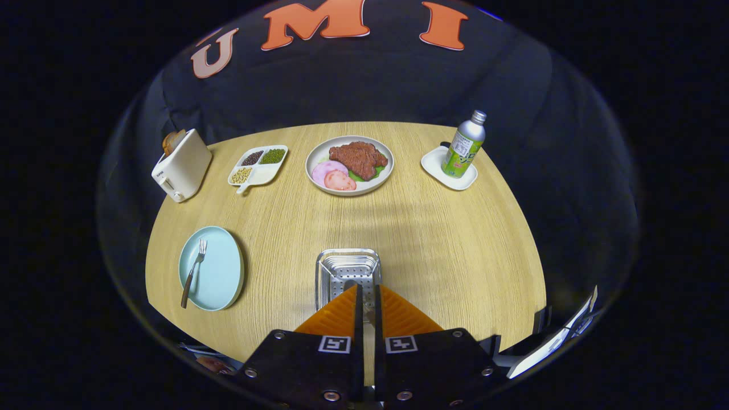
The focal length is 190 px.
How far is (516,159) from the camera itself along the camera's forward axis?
630 millimetres

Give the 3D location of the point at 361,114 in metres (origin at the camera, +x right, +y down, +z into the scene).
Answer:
(-0.025, -0.421, 0.613)

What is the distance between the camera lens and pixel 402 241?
1.096 ft

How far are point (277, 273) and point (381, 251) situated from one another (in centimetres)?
19.6

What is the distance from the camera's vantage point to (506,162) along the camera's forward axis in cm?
68.9

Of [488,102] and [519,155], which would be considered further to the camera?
[519,155]

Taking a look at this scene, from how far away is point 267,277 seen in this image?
28.9 cm

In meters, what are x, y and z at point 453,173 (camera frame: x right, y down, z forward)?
(0.204, -0.105, 0.407)

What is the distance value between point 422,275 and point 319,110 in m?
0.70

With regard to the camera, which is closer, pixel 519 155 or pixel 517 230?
pixel 517 230

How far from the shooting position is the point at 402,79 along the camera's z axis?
1.510 feet

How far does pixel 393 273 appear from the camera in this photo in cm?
30.0

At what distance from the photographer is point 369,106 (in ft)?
1.89

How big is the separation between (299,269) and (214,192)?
1.284 feet

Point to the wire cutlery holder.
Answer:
[348, 273]

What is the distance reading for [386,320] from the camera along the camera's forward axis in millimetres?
90

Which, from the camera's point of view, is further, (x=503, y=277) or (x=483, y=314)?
(x=503, y=277)

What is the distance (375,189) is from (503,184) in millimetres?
359
